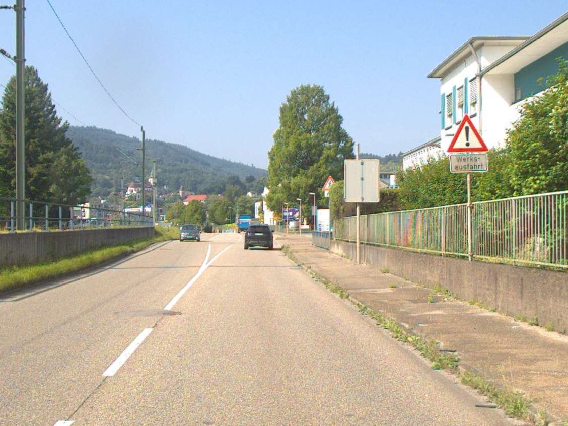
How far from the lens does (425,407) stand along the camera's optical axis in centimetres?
711

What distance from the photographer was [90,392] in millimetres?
7442

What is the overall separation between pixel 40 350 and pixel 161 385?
2948mm

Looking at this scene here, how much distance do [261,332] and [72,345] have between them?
2.88 meters

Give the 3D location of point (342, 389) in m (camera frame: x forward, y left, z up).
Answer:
(7.88, -0.57, -1.63)

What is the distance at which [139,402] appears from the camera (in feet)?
23.6

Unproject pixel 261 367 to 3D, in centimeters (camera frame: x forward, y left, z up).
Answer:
(914, 25, -166)

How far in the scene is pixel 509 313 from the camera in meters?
13.4

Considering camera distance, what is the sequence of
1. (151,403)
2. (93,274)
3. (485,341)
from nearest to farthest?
(151,403) < (485,341) < (93,274)

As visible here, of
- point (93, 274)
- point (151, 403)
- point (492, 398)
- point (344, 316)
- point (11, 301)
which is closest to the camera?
point (151, 403)

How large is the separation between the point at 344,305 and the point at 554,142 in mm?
5032

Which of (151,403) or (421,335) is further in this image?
(421,335)

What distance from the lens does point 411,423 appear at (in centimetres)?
650

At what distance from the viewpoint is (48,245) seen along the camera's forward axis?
28384mm

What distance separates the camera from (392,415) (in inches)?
267

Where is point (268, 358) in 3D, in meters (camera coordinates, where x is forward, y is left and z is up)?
(9.81, 0.18, -1.68)

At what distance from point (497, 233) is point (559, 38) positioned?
13.9m

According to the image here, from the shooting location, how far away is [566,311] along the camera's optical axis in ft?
36.3

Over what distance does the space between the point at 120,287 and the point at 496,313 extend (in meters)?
10.4

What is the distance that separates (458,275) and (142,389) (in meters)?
10.3

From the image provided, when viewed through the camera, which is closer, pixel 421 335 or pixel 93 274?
pixel 421 335

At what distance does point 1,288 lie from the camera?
17.2 meters

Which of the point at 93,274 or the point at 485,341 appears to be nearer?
the point at 485,341
